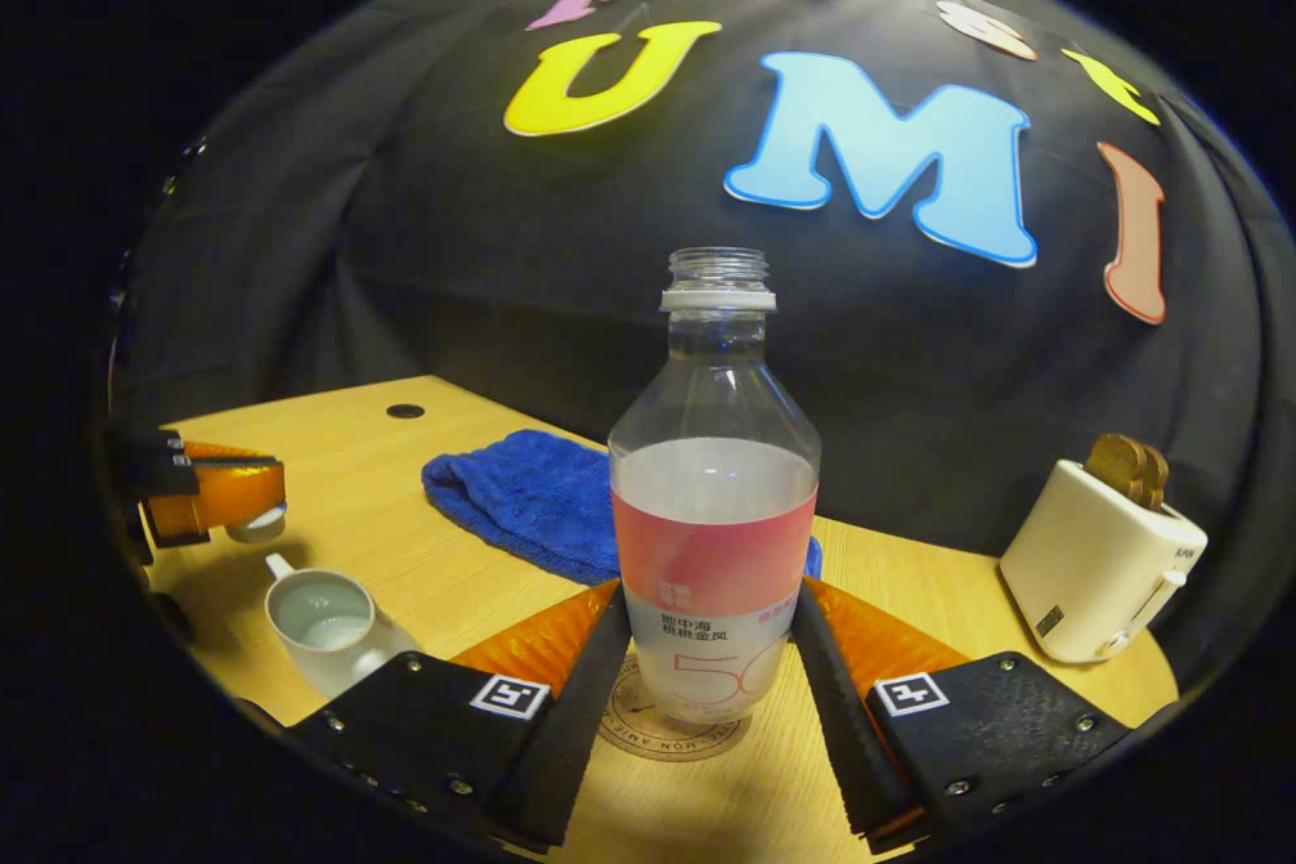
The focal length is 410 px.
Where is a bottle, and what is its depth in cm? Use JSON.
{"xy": [713, 441], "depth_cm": 9.4}
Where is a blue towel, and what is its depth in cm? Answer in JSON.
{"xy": [525, 492], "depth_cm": 32.2}
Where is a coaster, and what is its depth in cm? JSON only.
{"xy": [638, 720], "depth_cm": 15.0}
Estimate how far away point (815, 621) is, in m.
0.109
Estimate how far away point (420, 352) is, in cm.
62.5
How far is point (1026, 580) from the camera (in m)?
0.278
